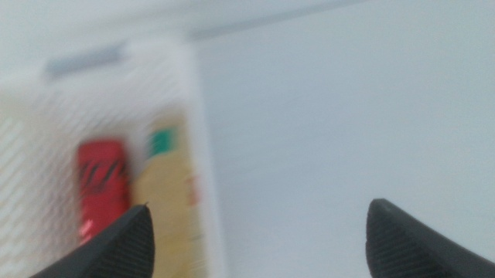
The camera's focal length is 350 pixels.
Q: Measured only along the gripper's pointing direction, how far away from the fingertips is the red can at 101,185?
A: Close to 22.2 centimeters.
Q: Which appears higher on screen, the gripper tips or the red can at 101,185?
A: The red can at 101,185 is higher in the photo.
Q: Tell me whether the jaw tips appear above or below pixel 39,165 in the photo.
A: In the photo, the jaw tips are below pixel 39,165.
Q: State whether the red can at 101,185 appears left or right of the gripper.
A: Pretty sure it's left.
